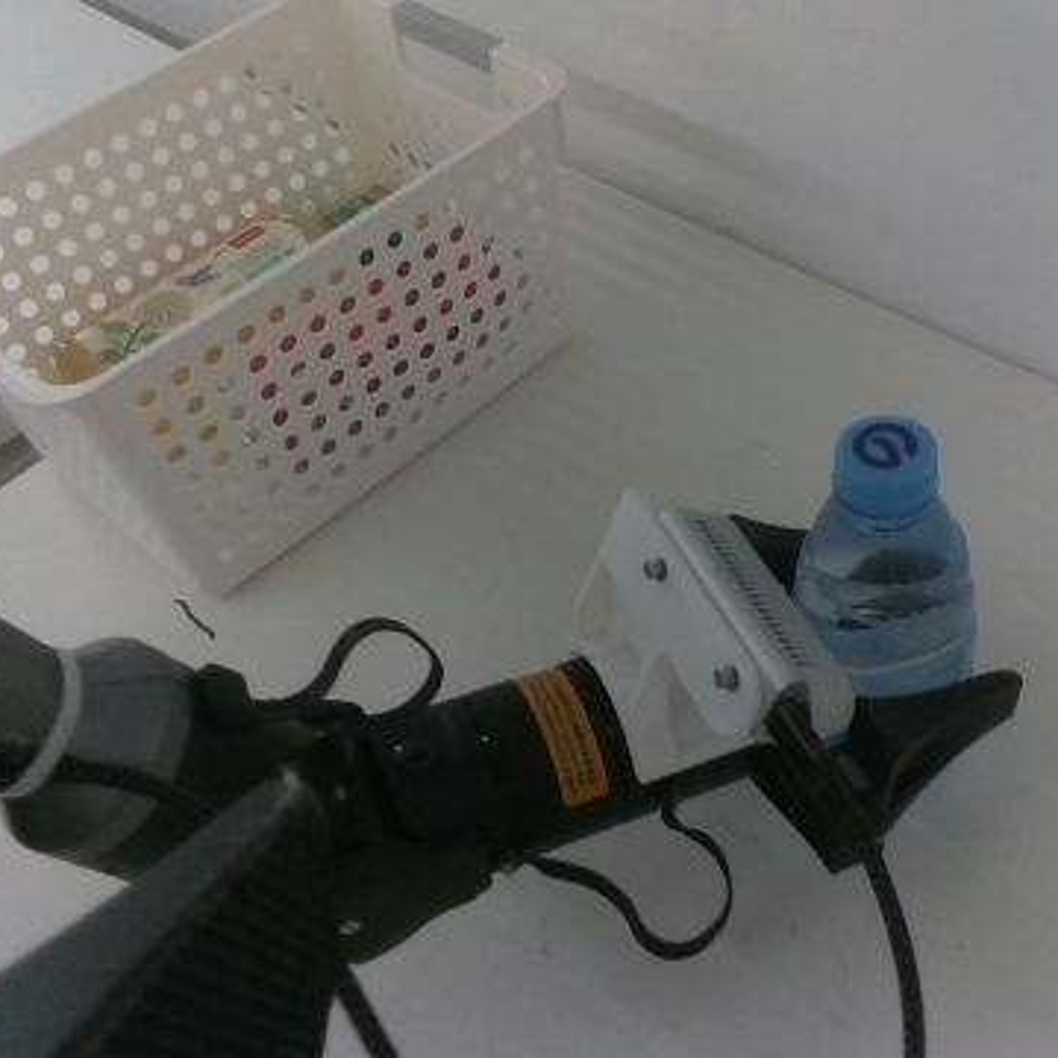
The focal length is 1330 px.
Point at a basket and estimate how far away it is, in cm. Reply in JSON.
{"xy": [242, 427], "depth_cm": 55.3}
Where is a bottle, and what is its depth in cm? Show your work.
Position in the image: (883, 571)
Edges: (799, 574), (966, 540)
Apparent size = √((966 − 799)² + (574 − 540)²) = 170 px
True size ≈ 5.6 cm
Distance from the camera = focal length × true size ÷ apparent size = 1330 × 5.6 ÷ 170 = 43.8 cm
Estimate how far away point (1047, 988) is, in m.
0.47
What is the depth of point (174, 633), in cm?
60.9
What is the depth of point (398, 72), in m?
0.69
